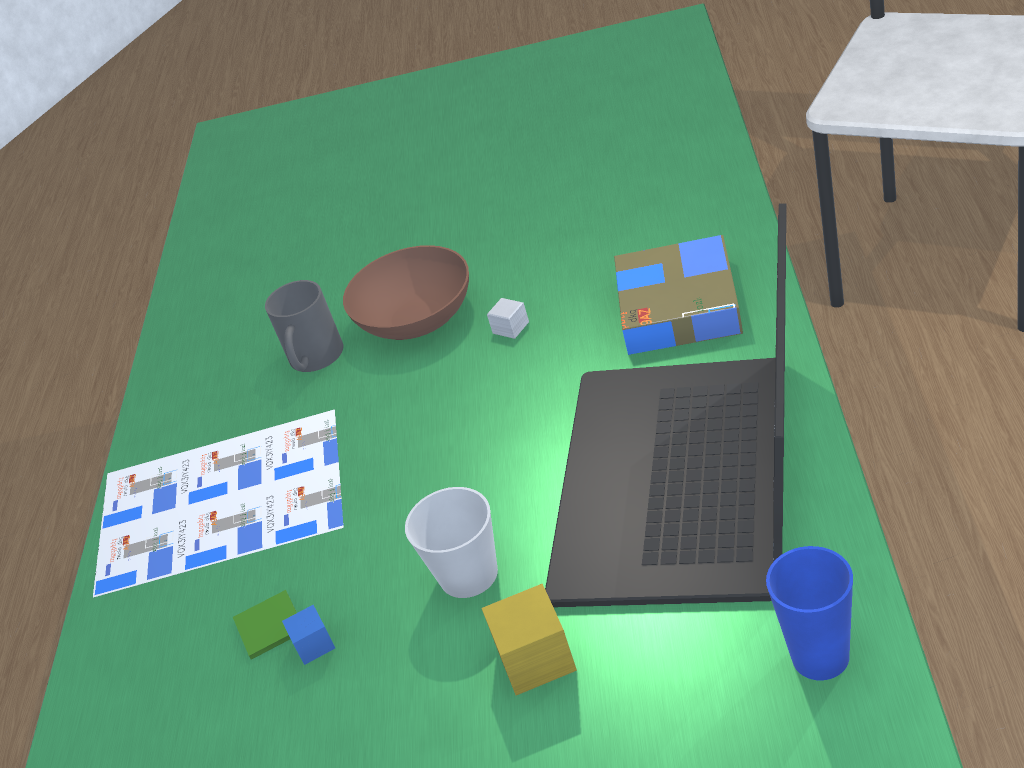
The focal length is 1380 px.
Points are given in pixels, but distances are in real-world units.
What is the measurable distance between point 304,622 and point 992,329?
180.2 cm

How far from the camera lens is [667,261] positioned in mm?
1713

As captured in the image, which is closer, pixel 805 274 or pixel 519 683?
pixel 519 683

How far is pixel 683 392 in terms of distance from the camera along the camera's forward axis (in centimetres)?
156.9

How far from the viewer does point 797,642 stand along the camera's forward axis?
1.22m

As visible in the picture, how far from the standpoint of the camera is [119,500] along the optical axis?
168.0cm

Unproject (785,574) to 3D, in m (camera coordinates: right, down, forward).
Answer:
(0.246, 0.171, 1.240)

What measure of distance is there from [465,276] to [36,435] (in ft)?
5.87

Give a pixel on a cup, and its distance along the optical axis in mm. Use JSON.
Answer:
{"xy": [810, 589], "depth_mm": 1258}

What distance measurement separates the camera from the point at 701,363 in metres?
1.60

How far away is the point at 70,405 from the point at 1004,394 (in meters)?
2.09

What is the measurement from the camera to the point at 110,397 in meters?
3.26

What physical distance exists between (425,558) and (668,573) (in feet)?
0.80

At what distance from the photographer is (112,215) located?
12.866 feet

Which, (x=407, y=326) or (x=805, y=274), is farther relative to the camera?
(x=805, y=274)

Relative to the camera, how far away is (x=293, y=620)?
1.42 m

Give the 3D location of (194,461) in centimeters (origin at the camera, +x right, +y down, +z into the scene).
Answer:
(-39.2, 9.6, 170.2)

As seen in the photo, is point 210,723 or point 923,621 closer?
point 210,723
